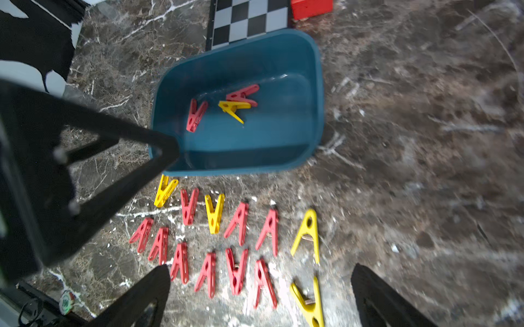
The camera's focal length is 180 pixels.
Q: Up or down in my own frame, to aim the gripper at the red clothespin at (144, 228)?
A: Down
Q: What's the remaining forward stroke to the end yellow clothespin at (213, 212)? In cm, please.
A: 16.2 cm
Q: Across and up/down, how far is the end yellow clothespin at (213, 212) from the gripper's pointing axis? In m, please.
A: Left 0.071 m / down 0.097 m
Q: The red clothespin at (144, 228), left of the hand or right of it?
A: Left
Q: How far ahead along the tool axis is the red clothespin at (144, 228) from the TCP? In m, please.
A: 0.177 m
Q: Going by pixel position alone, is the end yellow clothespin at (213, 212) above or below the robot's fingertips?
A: Above
